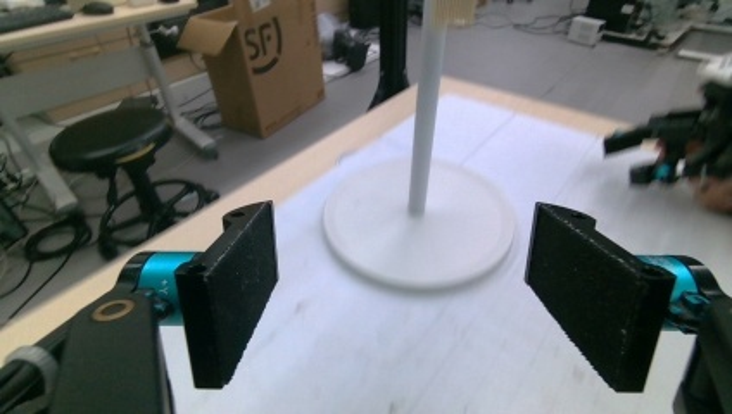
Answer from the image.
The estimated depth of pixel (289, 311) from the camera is 34 cm.
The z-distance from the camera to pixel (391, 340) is 31 cm.
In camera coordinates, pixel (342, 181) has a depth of 46 cm.
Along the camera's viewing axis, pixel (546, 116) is 64 cm out.
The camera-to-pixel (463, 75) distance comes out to 234 cm.
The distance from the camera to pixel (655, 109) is 191 cm.
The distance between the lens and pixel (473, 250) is 37 cm.
